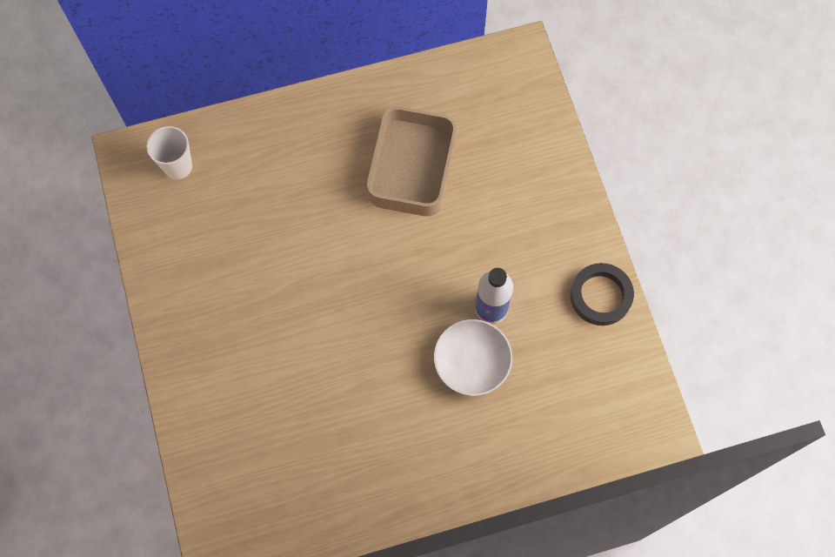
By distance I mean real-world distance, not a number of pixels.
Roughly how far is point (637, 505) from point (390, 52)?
1.50 meters

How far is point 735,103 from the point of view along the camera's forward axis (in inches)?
118.17

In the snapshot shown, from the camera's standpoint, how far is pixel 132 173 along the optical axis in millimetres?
2090

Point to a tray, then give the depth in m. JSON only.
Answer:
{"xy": [411, 161], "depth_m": 2.093}

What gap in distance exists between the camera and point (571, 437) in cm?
192.6

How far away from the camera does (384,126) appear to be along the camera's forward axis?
2087 millimetres

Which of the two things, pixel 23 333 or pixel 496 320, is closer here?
pixel 496 320

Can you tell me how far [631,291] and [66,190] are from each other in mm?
1619

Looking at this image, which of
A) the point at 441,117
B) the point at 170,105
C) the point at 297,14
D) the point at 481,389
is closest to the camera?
the point at 481,389

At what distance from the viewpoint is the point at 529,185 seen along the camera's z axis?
2.08 m

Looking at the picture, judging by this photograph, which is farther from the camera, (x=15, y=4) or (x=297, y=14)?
(x=15, y=4)

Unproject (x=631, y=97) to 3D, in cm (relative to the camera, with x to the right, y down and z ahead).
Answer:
(57.5, -48.4, 300.8)

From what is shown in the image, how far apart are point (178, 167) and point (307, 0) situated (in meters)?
0.63

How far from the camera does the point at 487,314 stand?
1.94 meters

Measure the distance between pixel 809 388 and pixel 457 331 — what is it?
119.6 centimetres

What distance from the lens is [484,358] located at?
196.8cm

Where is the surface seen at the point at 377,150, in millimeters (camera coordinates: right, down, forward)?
(-74, -235, 2051)

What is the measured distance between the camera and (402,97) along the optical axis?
7.021 ft
